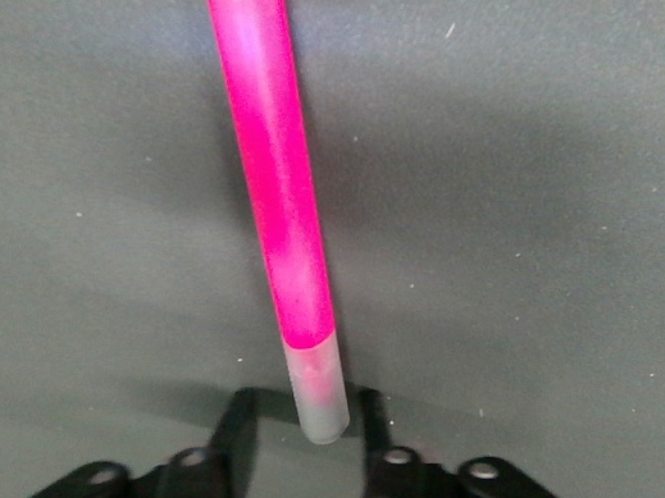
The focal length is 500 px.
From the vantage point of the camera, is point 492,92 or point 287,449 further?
point 287,449

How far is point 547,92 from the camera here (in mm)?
111

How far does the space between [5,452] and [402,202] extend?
163 mm

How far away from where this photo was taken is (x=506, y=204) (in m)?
0.123

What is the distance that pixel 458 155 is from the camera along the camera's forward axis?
0.119 metres

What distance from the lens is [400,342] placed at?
5.65 inches

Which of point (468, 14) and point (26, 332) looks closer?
point (468, 14)

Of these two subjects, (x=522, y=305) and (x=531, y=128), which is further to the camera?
(x=522, y=305)

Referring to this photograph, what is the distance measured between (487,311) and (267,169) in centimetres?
7.3

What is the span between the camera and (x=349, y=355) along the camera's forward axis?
14.7cm

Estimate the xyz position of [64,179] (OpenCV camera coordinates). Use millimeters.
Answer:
(-69, -18, 127)

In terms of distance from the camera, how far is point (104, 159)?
0.408 feet

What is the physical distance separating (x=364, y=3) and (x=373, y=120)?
0.025 meters

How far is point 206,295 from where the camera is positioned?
14.0 cm

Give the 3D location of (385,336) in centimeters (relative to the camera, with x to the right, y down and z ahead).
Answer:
(1.5, 2.5, 14.3)

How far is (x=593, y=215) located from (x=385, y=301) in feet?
0.190

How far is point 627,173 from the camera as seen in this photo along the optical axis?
0.388 ft

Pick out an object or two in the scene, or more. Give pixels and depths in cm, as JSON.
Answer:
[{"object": "pink marker", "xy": [270, 172], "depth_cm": 10.8}]
